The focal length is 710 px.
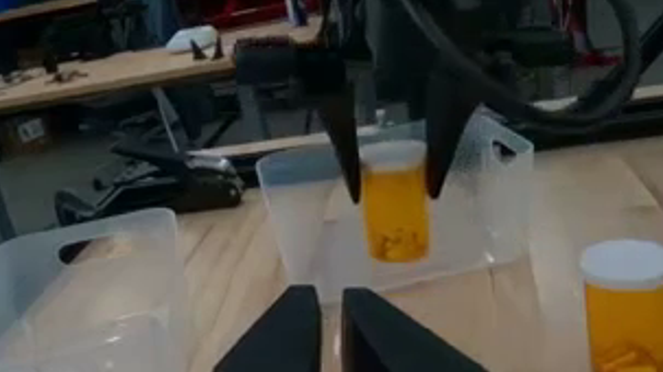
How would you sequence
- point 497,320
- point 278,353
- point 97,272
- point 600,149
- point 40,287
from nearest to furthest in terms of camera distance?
point 278,353
point 497,320
point 40,287
point 97,272
point 600,149

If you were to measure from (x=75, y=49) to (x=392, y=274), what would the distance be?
316.0cm

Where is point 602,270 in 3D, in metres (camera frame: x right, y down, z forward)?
(0.139, 0.044, 0.374)

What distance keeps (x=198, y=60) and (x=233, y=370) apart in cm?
246.5

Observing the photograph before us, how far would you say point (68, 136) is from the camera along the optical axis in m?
4.487

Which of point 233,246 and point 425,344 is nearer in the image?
point 425,344

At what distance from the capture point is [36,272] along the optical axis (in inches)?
21.08

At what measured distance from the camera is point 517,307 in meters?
0.482

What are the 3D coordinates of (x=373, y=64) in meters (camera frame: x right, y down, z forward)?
(0.022, -0.066, 0.392)

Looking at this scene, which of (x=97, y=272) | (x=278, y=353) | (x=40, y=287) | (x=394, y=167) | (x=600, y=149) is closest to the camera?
(x=278, y=353)

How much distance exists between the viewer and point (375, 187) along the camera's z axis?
1.380 ft

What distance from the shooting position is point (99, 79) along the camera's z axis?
240.8cm

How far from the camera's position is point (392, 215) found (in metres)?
0.427

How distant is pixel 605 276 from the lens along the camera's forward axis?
14.50 inches

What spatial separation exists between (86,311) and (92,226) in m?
0.075

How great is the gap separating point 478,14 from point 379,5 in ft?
0.184

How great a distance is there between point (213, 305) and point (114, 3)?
3059 millimetres

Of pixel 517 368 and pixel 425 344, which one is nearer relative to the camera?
pixel 425 344

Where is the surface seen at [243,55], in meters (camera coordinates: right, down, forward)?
(-0.047, -0.069, 0.375)

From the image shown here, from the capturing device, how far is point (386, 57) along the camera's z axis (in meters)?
0.386

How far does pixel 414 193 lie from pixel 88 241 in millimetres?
314

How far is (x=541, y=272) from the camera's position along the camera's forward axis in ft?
1.712
